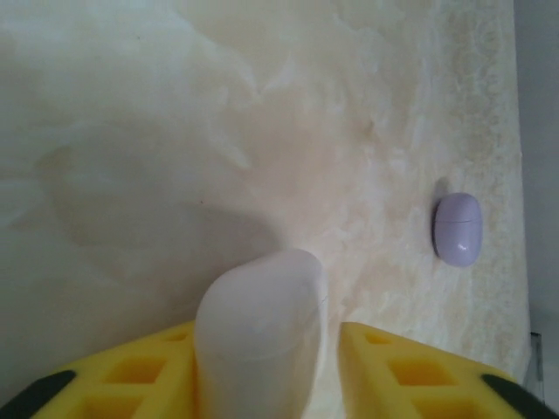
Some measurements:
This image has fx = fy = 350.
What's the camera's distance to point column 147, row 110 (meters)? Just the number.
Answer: 0.088
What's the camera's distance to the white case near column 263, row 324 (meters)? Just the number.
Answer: 0.071
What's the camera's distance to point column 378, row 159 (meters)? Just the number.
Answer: 0.173
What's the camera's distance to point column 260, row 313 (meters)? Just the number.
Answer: 0.071
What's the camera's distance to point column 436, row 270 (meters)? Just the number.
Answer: 0.228
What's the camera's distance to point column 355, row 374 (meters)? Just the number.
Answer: 0.074
